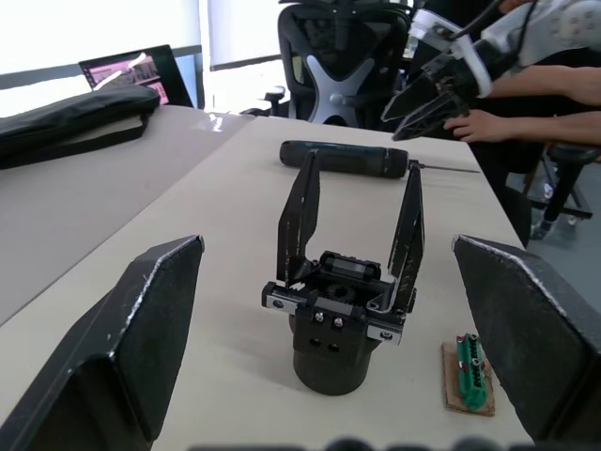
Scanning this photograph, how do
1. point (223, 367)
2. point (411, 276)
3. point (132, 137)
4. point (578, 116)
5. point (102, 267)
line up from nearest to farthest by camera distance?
point (411, 276)
point (223, 367)
point (102, 267)
point (132, 137)
point (578, 116)

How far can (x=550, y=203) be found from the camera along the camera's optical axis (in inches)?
39.85

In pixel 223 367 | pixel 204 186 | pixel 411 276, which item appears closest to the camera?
pixel 411 276

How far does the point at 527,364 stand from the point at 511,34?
1.355ft

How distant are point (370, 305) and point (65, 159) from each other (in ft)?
1.631

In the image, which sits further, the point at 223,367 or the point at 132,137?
the point at 132,137

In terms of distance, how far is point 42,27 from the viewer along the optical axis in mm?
860

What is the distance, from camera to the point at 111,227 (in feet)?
1.211

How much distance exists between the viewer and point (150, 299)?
0.069m

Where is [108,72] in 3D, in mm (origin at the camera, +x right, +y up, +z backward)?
(-477, 373, -918)

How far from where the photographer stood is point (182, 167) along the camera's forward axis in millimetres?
506

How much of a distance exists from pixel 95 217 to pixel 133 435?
36.8 cm

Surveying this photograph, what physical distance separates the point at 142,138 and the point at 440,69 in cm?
45.0

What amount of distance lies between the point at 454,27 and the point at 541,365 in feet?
1.322

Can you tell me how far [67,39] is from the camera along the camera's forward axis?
0.918 metres

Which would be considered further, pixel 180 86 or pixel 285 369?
pixel 180 86

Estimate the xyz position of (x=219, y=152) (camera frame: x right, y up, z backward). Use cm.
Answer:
(-12.1, 10.5, -55.7)

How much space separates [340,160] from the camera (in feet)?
1.660

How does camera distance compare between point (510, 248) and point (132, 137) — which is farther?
point (132, 137)

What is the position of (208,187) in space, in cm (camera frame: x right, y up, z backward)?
(-11.2, 4.3, -45.8)

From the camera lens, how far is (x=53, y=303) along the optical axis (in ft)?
0.904

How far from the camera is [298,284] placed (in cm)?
21.8

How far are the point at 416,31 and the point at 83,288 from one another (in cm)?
41.3
